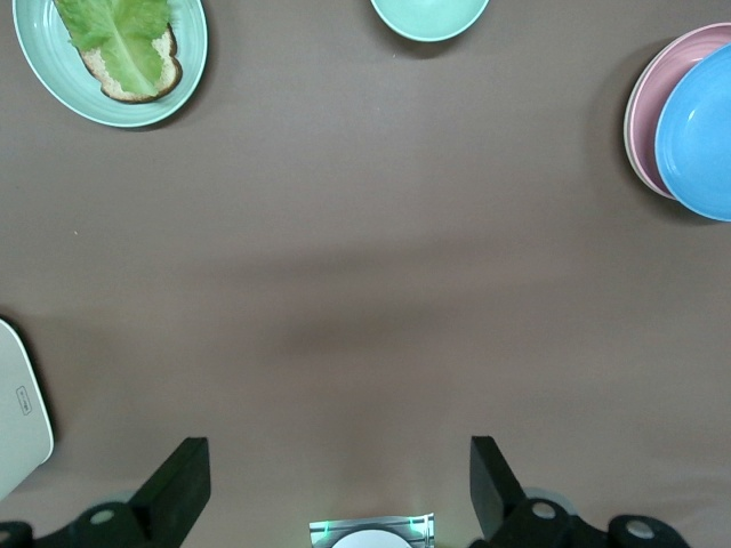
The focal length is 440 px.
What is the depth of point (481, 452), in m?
0.14
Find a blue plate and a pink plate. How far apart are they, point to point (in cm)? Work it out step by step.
Blue plate: pixel (693, 126), depth: about 53.3 cm
Pink plate: pixel (681, 56), depth: about 50.5 cm
Offset in the image plane: about 7.9 cm
Depth offset = 53.3 - 50.5 = 2.8 cm
Straight-line distance = sqrt(offset in the image plane^2 + depth offset^2) = sqrt(7.9^2 + 2.8^2) = 8.4 cm
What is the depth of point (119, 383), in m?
0.61
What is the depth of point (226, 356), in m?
0.60
